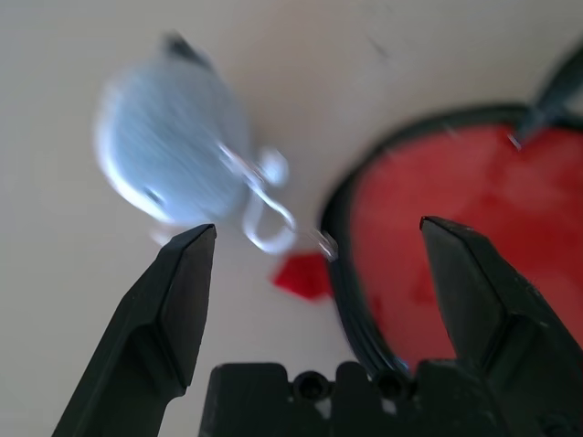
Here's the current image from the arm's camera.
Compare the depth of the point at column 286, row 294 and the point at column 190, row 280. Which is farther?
the point at column 286, row 294
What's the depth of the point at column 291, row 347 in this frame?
about 19.3 cm
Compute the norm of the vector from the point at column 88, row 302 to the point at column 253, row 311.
about 9.9 cm
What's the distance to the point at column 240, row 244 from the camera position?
about 22.1 cm
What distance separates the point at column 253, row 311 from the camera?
about 20.3 cm
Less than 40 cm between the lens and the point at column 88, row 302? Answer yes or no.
yes
